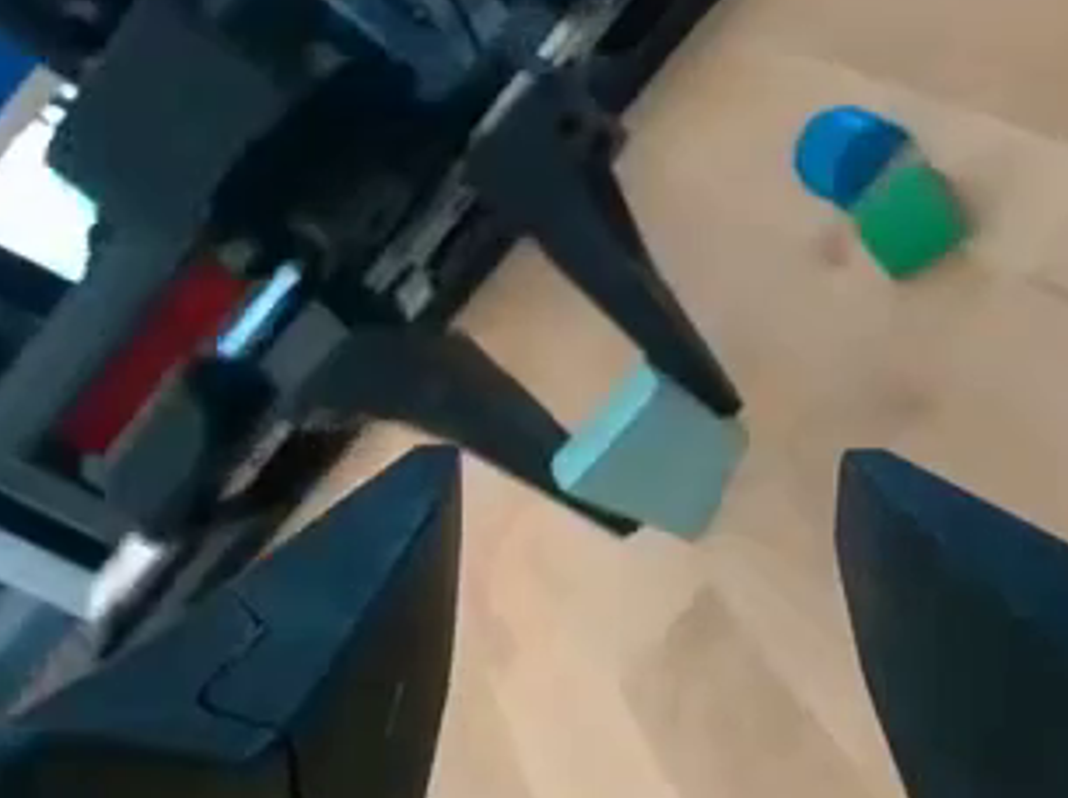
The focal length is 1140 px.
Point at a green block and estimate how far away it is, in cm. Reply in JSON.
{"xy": [908, 211], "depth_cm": 38.4}
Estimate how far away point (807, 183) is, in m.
0.450
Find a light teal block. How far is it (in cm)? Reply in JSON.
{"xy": [649, 456], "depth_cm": 23.6}
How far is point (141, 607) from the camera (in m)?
0.685
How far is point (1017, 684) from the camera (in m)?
0.076
